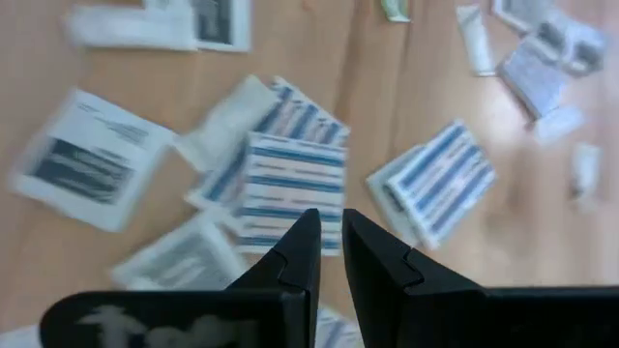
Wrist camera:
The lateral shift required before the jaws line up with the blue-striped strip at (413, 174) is 5.9 centimeters to the right.
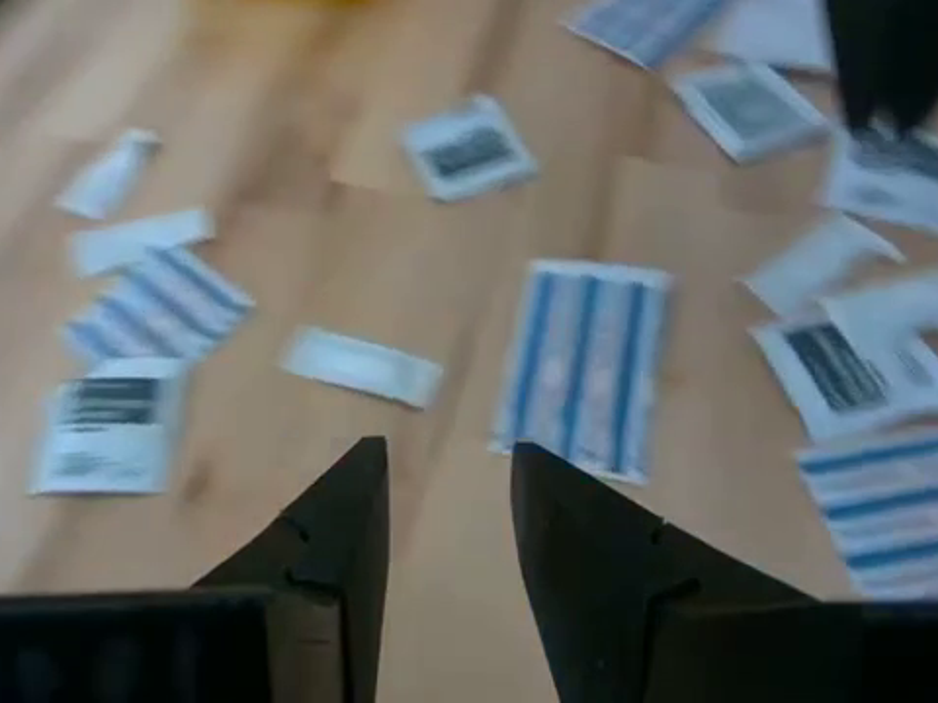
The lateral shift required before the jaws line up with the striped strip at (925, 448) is 17.1 centimeters to the right.
